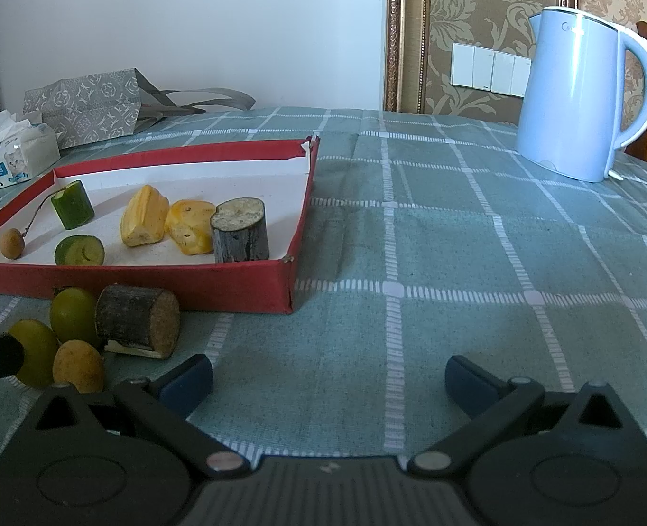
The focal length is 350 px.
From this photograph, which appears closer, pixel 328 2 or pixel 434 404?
pixel 434 404

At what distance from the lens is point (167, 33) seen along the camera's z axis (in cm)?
66.5

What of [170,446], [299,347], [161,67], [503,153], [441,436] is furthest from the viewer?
[161,67]

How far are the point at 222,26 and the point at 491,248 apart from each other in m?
0.768

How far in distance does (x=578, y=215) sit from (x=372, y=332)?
273 millimetres

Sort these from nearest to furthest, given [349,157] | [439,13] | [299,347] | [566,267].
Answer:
[299,347], [566,267], [349,157], [439,13]

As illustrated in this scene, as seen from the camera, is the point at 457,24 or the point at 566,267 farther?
the point at 457,24

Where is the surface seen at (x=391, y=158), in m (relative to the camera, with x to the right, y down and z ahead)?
(0.075, -0.117, 0.380)

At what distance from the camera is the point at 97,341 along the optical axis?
152 millimetres

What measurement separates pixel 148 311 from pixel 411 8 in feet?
2.236

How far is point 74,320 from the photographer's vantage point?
14.5 cm

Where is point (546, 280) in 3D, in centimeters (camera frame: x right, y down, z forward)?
(15.2, 1.1, 20.7)

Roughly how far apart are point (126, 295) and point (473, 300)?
0.188 meters

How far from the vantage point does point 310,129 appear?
0.474m

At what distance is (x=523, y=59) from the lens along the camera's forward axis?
55.5cm

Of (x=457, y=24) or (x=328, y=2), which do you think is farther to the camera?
(x=328, y=2)

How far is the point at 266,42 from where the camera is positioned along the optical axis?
26.81 inches

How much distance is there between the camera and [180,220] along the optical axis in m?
0.222

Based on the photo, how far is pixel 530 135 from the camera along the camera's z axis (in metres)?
0.409

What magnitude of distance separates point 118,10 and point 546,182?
39.50 inches

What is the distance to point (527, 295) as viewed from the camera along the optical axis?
19.6cm

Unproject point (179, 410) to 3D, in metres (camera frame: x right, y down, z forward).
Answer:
(-0.048, 0.048, 0.102)

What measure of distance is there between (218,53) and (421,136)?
1.796ft
